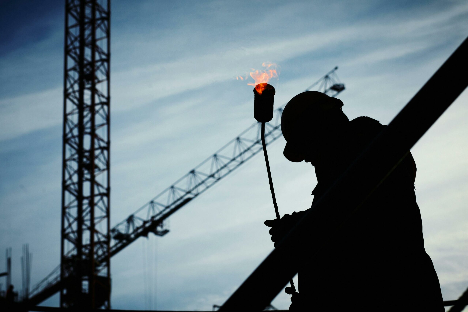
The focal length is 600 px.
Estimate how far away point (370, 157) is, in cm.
132.3
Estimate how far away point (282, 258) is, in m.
1.336
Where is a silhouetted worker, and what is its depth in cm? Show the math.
Location: (369, 234)
Edge pixels: (308, 91), (388, 308)
Size in the image = √((388 - 308)² + (308 - 91)²) = 231 px
True size ≈ 78.3 cm
Depth = focal length · true size / size in the image = 600 · 78.3 / 231 = 203.4 cm
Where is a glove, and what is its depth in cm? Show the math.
Location: (282, 225)
Edge pixels: (270, 234), (304, 211)
Size in the image = √((304 - 270)² + (234 - 211)²) = 41 px
True size ≈ 14.7 cm
Depth = focal length · true size / size in the image = 600 · 14.7 / 41 = 215.1 cm
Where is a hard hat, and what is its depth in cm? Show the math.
Location: (307, 119)
Edge pixels: (283, 153), (329, 96)
Size in the image = √((329 - 283)² + (153 - 96)²) = 73 px
True size ≈ 30.1 cm
Depth = focal length · true size / size in the image = 600 · 30.1 / 73 = 247.4 cm
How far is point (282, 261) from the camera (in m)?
1.336
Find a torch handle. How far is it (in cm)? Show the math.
Location: (271, 184)
Edge pixels: (262, 122), (293, 291)
Size in the image = √((293 - 262)² + (291 - 122)²) = 172 px
True size ≈ 67.3 cm
Depth = focal length · true size / size in the image = 600 · 67.3 / 172 = 234.8 cm
